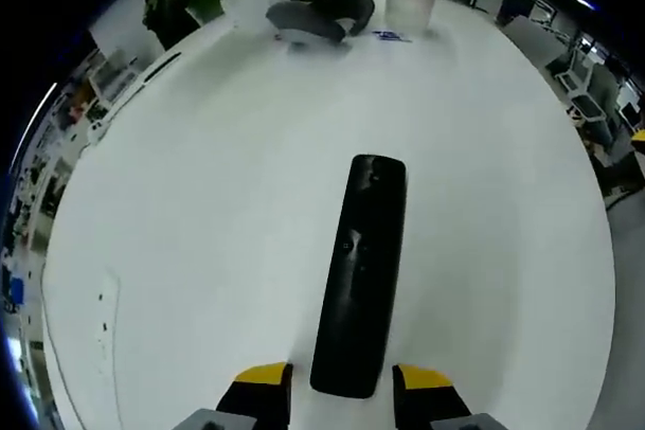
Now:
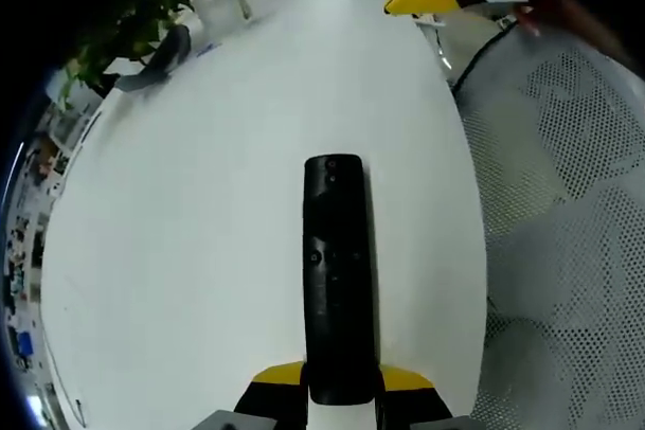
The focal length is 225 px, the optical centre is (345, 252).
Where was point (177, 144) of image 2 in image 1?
[461, 172]
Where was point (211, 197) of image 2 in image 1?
[530, 272]
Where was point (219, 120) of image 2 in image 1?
[508, 174]
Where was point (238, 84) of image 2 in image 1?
[500, 132]
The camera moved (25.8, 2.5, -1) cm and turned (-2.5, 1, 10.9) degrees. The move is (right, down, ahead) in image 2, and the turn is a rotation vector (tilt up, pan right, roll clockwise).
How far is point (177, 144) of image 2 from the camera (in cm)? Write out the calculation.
In image 1: (461, 172)
Lens distortion: too large to triangulate
Depth by eye ≈ 16.8 cm
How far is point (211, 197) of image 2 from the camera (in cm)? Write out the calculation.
In image 1: (530, 272)
Lens distortion: too large to triangulate
Depth by eye ≈ 15.2 cm
